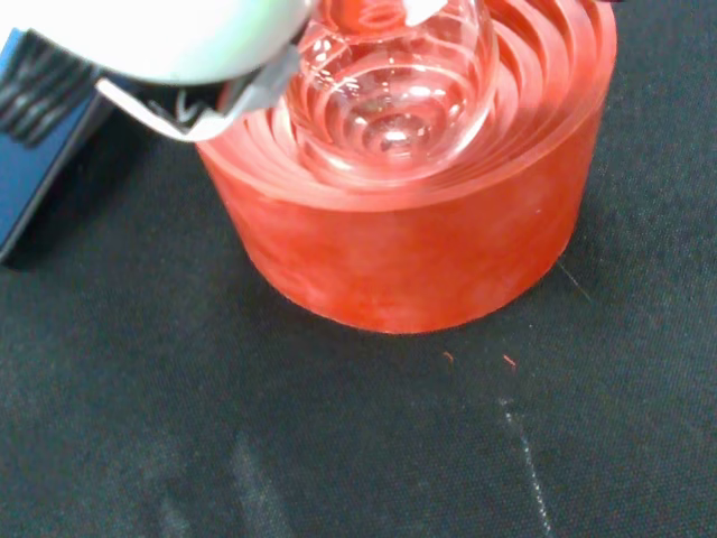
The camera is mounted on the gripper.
I'd like the distance from the camera to point 331,454. Answer: 14.8cm
How far apart are point 324,276 and point 252,507 in real space, point to point? Answer: 5.1cm
I wonder if point 612,319 is further away from the camera than point 398,230. Answer: Yes
Estimate the depth separation of point 53,252 relative to point 324,276. Answer: 3.8cm
Under 10cm from the camera, point 668,207? Answer: No
Measure how far point 668,207 and point 612,319 are from each other. Answer: 3.6cm
